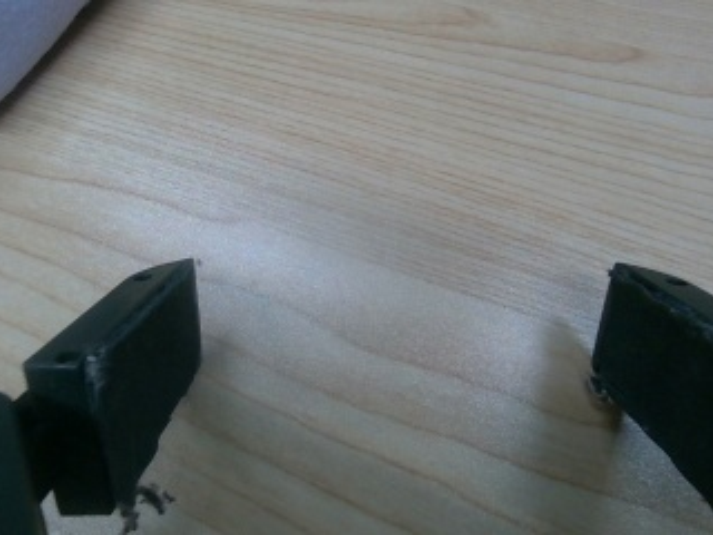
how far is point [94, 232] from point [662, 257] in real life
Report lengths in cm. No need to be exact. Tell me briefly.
As the crow flies, point [662, 257] to point [94, 232] is 13 centimeters.
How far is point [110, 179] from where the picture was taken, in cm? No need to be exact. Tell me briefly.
Looking through the camera, point [110, 179] is about 12 centimeters away.
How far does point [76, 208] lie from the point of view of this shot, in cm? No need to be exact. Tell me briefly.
The camera is separated from point [76, 208] by 12 centimeters.
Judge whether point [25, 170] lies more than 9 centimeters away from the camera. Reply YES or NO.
YES
